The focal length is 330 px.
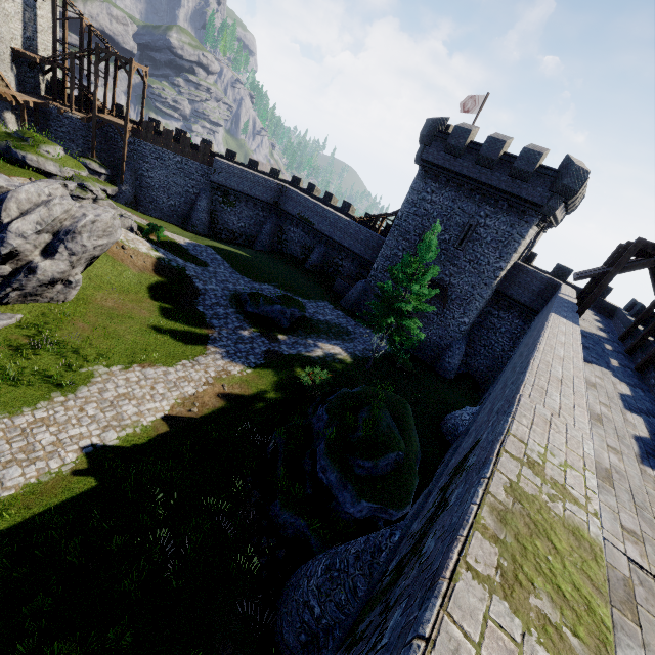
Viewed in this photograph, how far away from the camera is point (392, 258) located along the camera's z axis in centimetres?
2923

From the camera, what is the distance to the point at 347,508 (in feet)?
37.8

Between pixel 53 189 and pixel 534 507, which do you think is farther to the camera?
pixel 53 189

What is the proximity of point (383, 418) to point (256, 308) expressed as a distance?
42.1 ft

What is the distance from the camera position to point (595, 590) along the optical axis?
223 cm

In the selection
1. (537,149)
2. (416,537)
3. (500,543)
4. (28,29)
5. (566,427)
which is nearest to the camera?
(500,543)

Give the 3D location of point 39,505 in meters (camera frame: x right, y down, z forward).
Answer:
(-8.79, 5.42, 9.99)

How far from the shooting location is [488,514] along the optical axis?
2.45m

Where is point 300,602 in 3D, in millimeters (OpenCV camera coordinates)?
(-741, 7512, 8953)

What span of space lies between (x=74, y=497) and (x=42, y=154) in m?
22.3

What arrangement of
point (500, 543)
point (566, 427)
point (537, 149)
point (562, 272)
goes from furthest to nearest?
point (562, 272) → point (537, 149) → point (566, 427) → point (500, 543)

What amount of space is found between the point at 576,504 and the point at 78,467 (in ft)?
45.9

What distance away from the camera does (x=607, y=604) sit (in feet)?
7.13

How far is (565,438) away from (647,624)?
6.10 ft

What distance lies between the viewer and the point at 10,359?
13250 millimetres

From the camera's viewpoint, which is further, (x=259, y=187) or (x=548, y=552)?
(x=259, y=187)

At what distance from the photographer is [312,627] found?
27.6 ft

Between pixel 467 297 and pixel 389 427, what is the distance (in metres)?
16.0

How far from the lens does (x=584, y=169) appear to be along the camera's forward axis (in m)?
20.3

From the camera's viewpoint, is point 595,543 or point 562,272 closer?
point 595,543

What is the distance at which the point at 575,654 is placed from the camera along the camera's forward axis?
5.97 feet

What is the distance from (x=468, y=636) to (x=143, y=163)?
4618 cm

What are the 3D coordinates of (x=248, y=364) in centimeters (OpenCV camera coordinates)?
(-462, 217, 1906)
